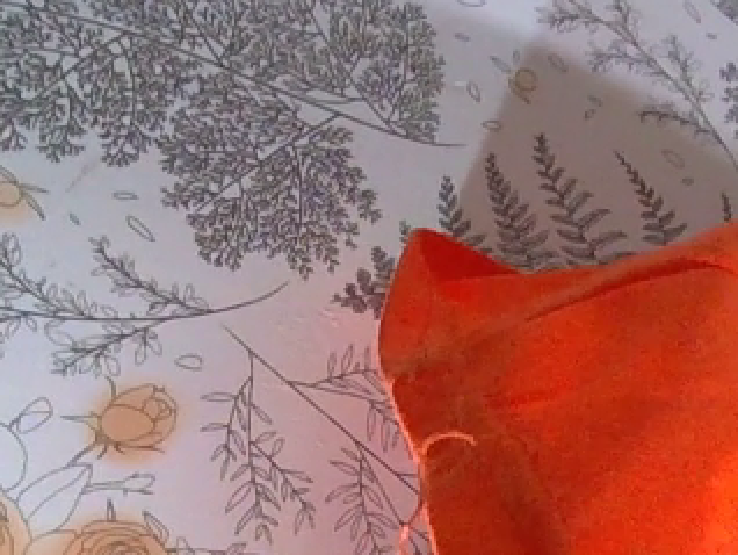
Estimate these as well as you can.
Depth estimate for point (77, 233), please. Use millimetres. 258 mm
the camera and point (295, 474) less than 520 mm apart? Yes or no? yes
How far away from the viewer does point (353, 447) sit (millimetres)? 260 mm
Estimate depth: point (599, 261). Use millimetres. 292 mm
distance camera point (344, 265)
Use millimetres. 272 mm
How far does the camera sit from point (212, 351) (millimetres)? 257 mm
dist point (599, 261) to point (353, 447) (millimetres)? 102 mm
